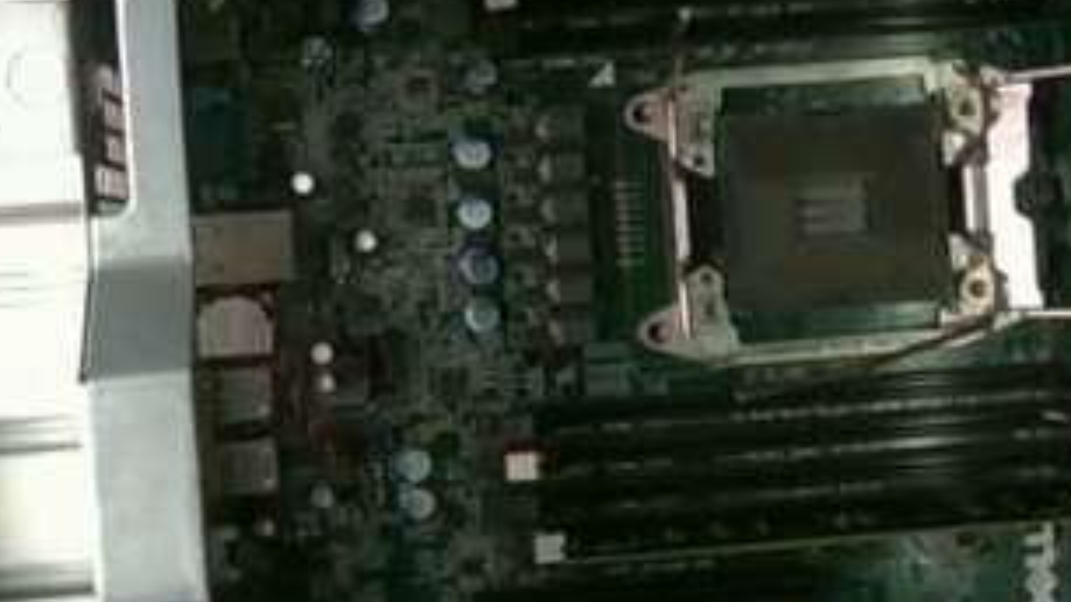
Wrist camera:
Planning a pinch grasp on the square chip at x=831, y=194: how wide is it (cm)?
5.9 centimetres

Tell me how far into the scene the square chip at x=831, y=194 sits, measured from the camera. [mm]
353 millimetres

